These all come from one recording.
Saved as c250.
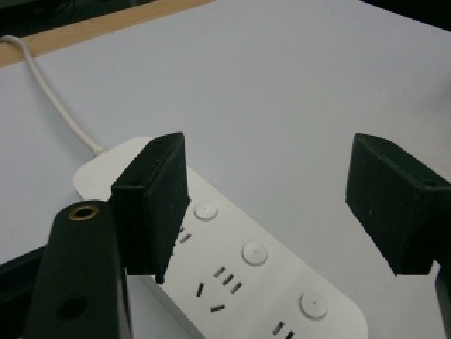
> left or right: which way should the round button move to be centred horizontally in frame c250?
left
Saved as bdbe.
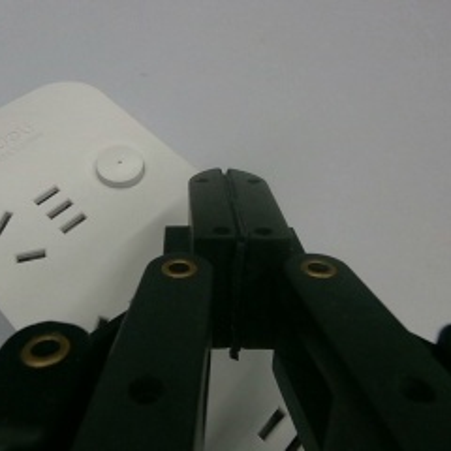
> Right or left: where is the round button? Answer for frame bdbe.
left
